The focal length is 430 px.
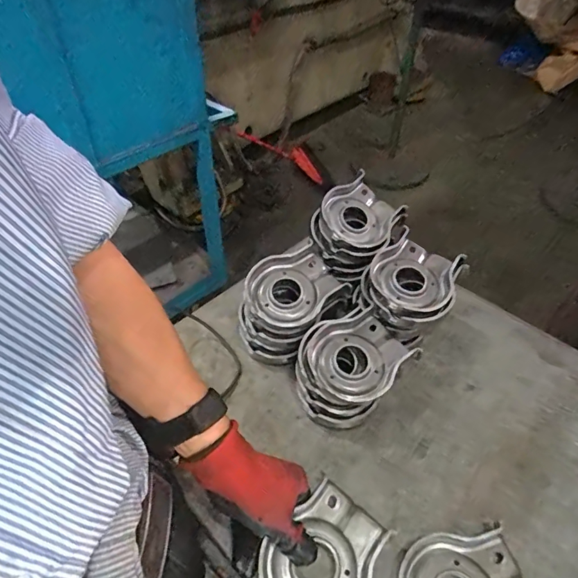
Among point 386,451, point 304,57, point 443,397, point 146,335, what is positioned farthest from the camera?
point 304,57

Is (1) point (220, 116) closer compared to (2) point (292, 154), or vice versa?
(1) point (220, 116)

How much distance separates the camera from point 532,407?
535mm

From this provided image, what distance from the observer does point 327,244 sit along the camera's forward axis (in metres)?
0.607

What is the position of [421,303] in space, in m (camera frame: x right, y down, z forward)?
(0.165, 0.018, 0.532)

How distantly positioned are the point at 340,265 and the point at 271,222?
161.3 centimetres

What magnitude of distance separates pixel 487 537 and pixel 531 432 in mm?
158

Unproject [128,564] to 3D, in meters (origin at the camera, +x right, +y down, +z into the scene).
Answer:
(-0.099, 0.169, 0.262)

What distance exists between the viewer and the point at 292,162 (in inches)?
86.30

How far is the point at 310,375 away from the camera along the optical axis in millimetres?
492

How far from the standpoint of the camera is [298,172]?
2.215m

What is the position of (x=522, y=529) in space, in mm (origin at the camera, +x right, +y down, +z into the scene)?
(238, 246, 435)

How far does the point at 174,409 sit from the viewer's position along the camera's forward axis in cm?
33.8

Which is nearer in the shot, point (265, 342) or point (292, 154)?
point (265, 342)

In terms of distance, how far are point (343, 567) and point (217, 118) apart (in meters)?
1.104

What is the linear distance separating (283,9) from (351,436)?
2281 mm

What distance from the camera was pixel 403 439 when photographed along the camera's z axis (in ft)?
1.632

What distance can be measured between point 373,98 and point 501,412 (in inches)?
96.35

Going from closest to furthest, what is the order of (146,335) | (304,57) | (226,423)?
(146,335)
(226,423)
(304,57)

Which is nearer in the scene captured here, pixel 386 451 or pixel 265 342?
pixel 386 451

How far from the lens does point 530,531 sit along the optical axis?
0.435m

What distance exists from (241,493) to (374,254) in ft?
1.142

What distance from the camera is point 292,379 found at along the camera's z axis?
0.566 metres
